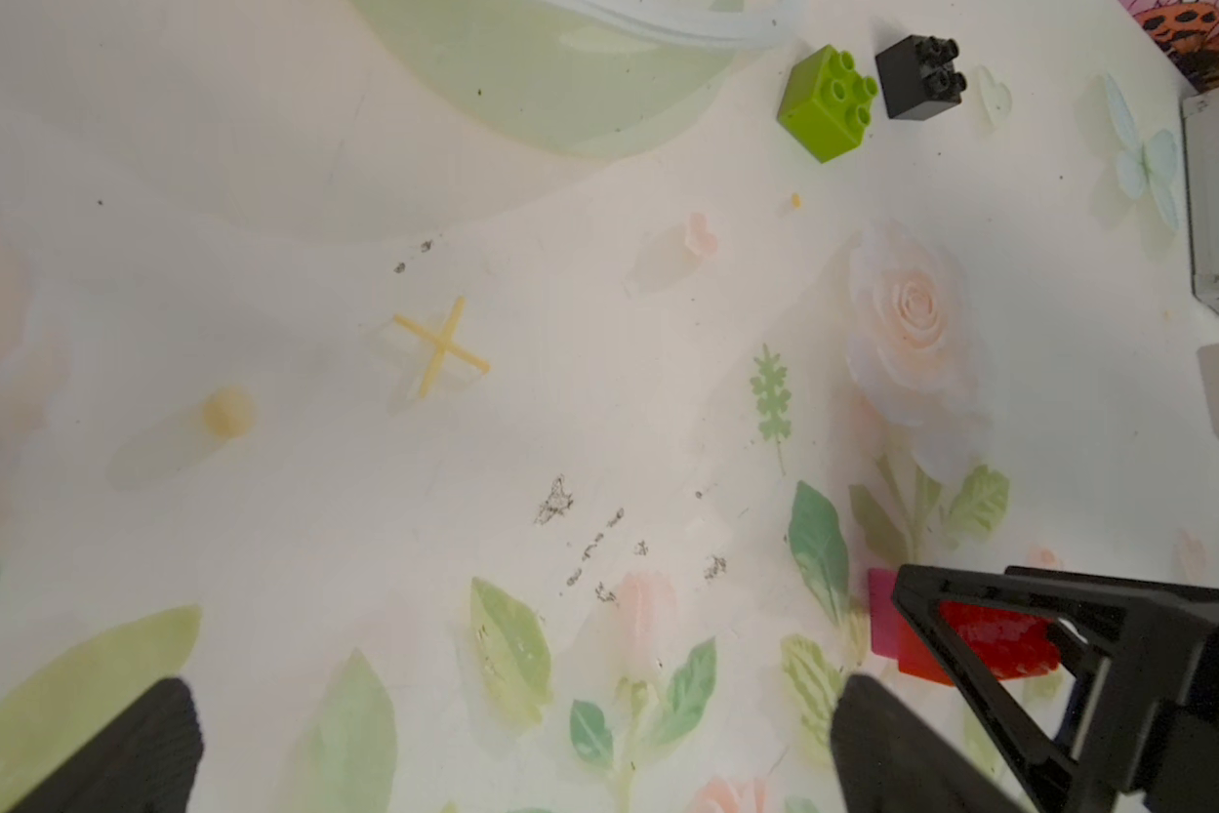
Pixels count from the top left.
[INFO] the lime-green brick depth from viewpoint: 11 inches
